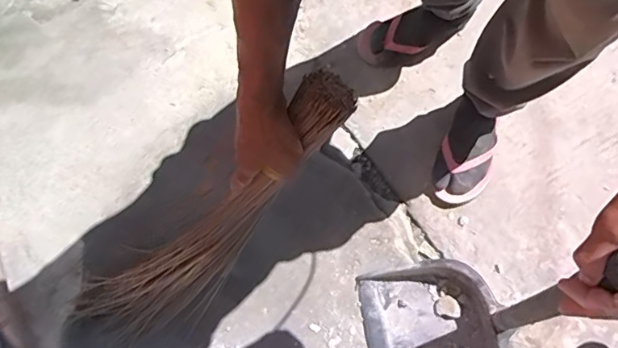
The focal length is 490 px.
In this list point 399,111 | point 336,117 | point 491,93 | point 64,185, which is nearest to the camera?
point 336,117

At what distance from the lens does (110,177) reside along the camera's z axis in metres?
0.930

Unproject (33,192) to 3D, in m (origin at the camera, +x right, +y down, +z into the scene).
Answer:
(-0.510, 0.035, 0.905)

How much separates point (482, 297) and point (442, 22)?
58.5 cm

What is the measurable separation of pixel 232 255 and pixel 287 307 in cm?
25.2

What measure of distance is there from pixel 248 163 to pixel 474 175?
1.907ft

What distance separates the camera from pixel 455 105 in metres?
1.006

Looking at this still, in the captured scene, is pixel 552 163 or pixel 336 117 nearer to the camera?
pixel 336 117

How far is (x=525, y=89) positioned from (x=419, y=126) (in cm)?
25.4

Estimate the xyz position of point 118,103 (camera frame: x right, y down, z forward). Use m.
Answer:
(-0.385, -0.143, 0.983)

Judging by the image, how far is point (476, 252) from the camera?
93.6cm

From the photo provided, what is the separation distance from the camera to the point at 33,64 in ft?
3.299

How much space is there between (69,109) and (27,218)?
0.228 m

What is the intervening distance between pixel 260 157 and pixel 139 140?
21.20 inches

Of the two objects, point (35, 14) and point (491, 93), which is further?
point (35, 14)

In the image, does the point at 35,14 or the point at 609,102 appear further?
the point at 35,14

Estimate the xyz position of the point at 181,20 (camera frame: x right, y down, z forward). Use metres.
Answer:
(-0.281, -0.338, 1.067)

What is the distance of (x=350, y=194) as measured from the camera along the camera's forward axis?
95.7cm

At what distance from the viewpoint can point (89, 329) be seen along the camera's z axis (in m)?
0.822

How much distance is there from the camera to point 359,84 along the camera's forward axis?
1049 millimetres

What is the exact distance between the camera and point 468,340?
83.0 cm

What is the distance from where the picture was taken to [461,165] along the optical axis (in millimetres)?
942

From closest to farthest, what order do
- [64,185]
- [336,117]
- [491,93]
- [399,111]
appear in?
[336,117]
[491,93]
[64,185]
[399,111]
